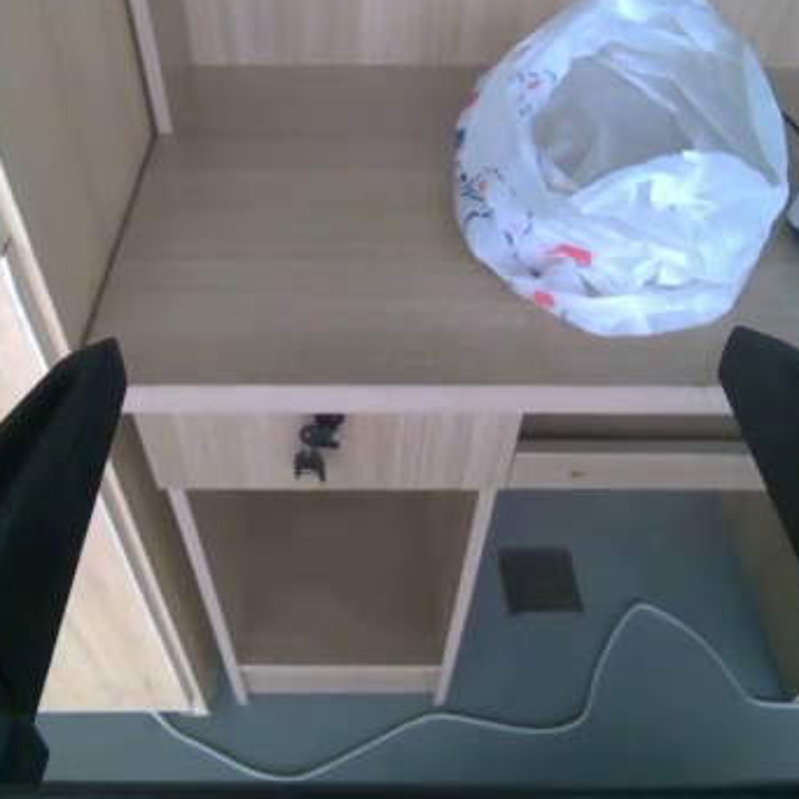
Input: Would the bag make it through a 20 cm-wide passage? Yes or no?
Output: no
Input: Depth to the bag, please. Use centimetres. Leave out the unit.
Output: 70.0
